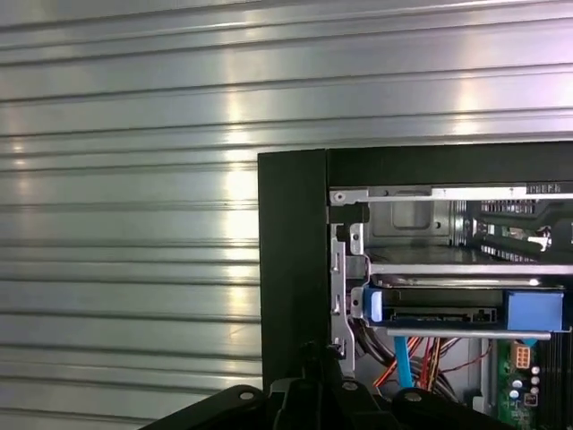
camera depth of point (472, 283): 19.3 cm
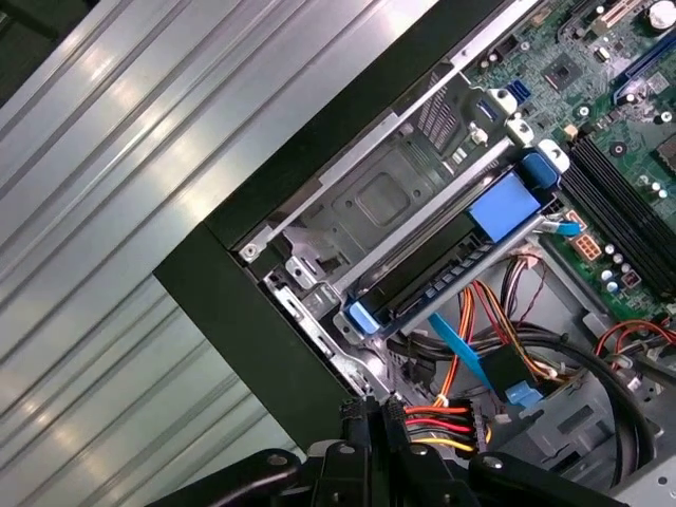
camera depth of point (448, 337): 24.3 cm
